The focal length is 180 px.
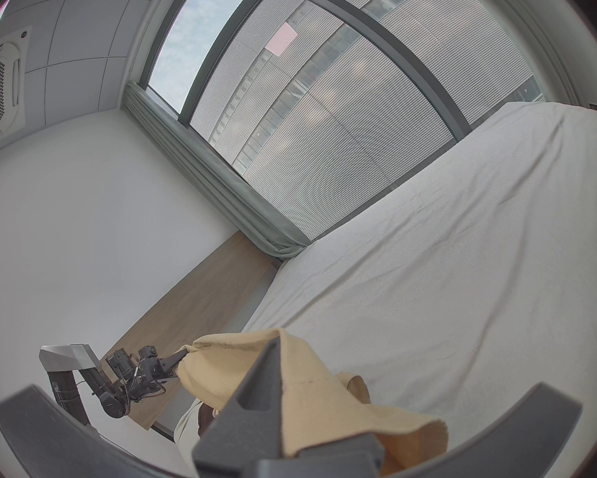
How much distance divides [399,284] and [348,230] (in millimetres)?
644

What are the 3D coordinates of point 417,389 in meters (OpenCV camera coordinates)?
(0.202, 0.247, 0.220)

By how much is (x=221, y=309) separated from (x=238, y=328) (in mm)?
166

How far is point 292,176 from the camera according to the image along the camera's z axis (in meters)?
1.329

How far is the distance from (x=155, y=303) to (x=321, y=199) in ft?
4.233

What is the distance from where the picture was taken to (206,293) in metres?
1.054

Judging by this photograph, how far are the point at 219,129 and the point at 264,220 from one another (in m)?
0.850

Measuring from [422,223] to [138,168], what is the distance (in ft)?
6.327

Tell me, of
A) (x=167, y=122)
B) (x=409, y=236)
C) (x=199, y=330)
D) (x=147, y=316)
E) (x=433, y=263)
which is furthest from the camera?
(x=167, y=122)

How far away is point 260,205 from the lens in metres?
1.374

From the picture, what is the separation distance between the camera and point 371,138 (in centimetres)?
104.8

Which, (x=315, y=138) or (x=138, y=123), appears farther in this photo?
(x=138, y=123)

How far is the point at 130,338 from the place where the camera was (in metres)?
0.644

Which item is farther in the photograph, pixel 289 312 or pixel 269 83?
pixel 269 83

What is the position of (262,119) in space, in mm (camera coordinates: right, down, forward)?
(-250, -864, 1174)

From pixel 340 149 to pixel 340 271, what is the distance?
829 mm

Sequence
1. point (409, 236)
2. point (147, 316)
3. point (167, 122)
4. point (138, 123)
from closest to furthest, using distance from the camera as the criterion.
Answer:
point (409, 236), point (147, 316), point (167, 122), point (138, 123)

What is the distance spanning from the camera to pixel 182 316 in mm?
887

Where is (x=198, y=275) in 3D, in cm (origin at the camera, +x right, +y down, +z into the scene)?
(-64.6, 23.6, 107.9)

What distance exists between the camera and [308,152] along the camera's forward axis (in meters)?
1.210

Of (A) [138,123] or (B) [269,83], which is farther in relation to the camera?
(A) [138,123]

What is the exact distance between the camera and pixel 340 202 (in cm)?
131.9

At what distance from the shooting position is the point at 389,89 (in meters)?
0.862
